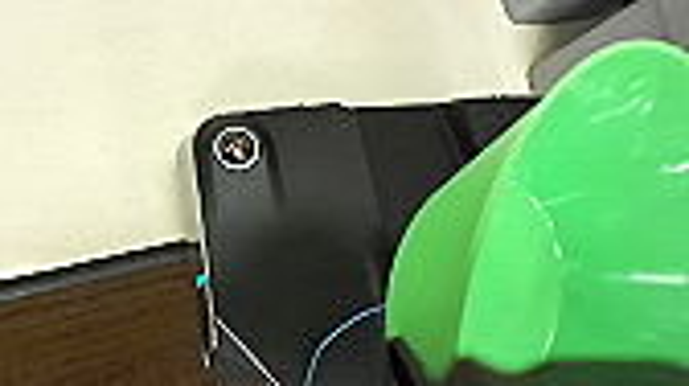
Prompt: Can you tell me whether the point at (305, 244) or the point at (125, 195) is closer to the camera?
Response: the point at (305, 244)

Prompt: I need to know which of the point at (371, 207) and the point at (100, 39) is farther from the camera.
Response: the point at (100, 39)

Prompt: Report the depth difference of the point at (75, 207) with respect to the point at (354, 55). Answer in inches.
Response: -8.9 in

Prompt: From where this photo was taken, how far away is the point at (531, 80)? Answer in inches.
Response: 41.2 in

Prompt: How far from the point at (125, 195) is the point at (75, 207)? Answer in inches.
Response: 3.1 in

